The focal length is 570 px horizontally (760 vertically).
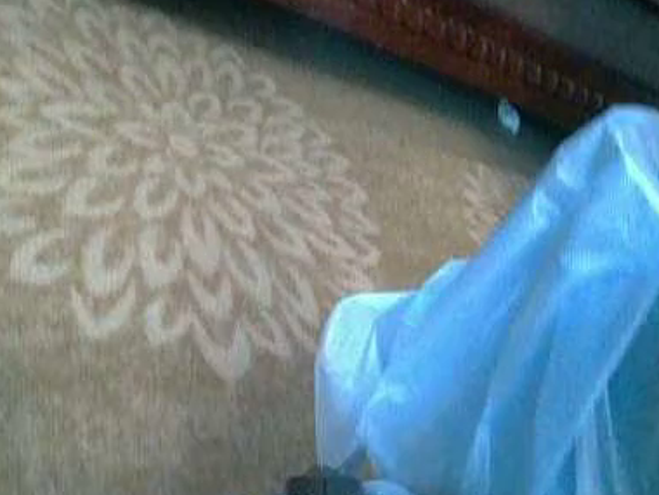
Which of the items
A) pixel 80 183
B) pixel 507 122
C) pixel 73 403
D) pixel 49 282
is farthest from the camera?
pixel 507 122

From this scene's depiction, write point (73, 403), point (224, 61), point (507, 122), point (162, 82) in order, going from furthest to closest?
point (507, 122) → point (224, 61) → point (162, 82) → point (73, 403)

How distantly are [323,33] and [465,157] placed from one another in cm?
27.1

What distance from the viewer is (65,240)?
0.416m

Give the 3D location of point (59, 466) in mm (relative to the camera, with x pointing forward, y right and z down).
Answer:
(309, -155, 94)

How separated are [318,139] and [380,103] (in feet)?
0.661

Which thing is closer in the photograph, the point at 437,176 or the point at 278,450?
the point at 278,450

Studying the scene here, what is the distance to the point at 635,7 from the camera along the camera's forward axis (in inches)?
36.70

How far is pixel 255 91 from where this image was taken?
27.97 inches

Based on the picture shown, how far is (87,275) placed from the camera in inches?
15.98

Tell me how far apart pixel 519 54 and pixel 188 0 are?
19.33 inches

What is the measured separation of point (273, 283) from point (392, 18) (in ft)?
1.238

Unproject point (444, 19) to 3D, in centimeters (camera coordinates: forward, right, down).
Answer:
(79.6, 15.4, -22.9)

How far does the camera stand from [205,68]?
68.6 cm

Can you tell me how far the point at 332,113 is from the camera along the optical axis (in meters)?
0.777

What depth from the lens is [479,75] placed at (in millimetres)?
868

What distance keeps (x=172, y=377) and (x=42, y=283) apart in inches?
4.07

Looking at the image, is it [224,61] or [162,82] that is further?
[224,61]

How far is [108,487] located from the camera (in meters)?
0.316

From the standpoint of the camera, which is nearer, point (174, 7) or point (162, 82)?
point (162, 82)

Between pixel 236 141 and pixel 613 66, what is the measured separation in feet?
2.268

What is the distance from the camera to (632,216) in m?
0.154

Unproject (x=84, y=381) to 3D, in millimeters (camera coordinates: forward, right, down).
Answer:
(350, -158, 64)
